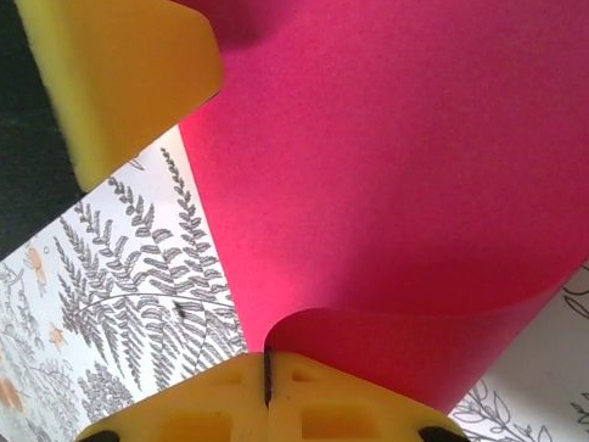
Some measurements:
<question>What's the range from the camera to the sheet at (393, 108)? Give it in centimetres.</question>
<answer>8.7 centimetres</answer>
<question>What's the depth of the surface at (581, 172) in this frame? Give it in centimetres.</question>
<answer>7.2 centimetres</answer>
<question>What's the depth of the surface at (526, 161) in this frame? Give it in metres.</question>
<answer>0.076 metres</answer>
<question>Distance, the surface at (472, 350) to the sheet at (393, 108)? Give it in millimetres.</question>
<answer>44 millimetres</answer>
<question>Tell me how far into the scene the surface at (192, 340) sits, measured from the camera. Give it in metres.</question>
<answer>0.159 metres</answer>
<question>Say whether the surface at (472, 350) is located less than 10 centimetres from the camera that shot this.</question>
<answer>Yes</answer>
